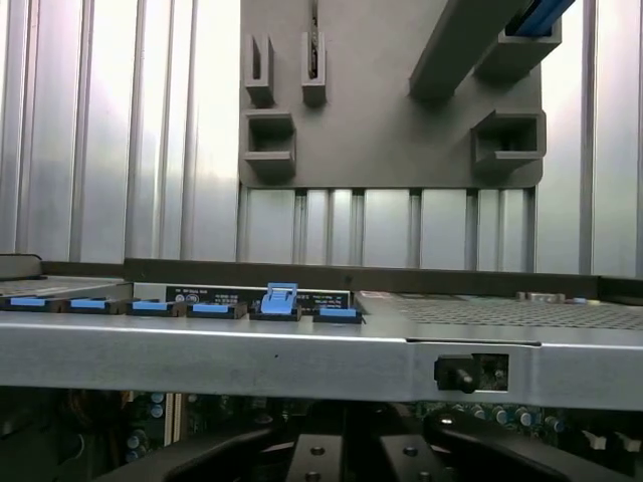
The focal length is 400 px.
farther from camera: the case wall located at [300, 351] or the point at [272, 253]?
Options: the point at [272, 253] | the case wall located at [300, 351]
the point at [272, 253]
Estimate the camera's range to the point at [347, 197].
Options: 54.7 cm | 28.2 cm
28.2 cm
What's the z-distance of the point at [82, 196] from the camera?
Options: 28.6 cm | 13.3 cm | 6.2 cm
28.6 cm
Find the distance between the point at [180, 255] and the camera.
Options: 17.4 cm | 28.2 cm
28.2 cm
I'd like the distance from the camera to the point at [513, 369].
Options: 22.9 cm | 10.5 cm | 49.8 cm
10.5 cm
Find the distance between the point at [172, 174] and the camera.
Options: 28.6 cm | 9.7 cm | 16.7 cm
28.6 cm
